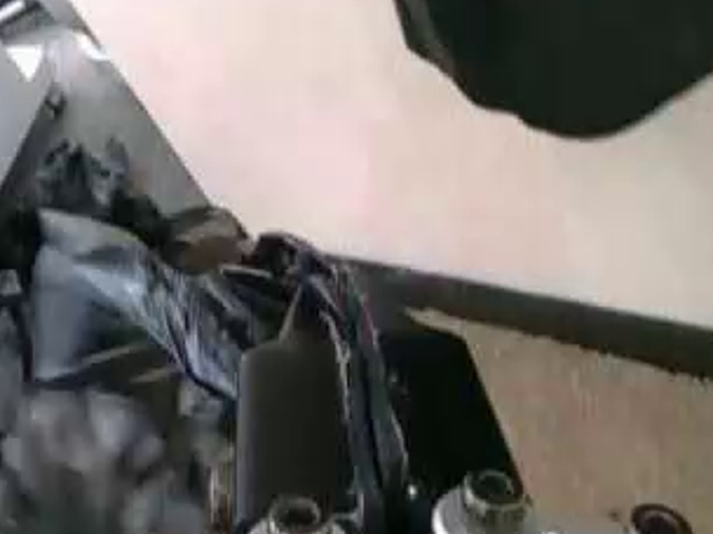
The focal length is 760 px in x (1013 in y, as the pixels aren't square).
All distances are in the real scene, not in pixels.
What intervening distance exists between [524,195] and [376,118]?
0.127 m

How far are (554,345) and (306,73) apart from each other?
11.98 inches

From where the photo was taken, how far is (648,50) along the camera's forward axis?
339mm

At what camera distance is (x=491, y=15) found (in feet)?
1.132

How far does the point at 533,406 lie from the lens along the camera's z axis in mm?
726

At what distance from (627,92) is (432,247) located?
1.314ft

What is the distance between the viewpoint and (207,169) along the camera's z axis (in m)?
0.857

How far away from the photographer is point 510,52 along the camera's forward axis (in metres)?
0.352

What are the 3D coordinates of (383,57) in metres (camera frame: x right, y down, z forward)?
(0.018, -0.118, 0.585)

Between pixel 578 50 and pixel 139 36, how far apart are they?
49.9 cm

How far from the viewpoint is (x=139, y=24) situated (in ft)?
2.323

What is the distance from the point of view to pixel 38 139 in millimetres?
1349

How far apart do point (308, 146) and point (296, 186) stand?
73mm

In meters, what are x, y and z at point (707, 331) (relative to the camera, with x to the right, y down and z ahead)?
(0.273, 0.039, 0.638)

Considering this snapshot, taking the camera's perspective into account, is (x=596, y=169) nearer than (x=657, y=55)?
No

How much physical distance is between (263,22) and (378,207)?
186mm

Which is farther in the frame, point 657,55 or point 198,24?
point 198,24

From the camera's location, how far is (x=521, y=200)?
0.629 metres

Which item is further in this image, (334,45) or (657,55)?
(334,45)

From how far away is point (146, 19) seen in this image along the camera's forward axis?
0.700m

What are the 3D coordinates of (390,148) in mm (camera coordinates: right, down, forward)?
(26, -76, 662)
